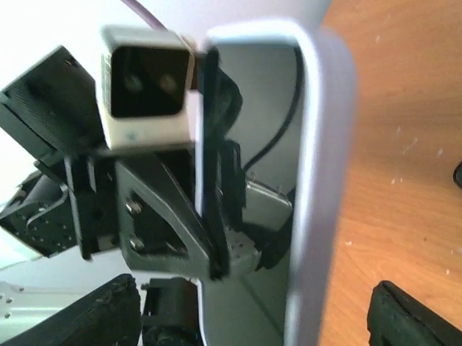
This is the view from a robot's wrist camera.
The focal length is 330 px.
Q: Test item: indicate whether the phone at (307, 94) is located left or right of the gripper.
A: right
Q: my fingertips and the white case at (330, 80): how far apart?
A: approx. 62mm
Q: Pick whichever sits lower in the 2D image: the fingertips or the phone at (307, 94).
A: the fingertips
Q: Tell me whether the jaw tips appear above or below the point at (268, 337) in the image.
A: above
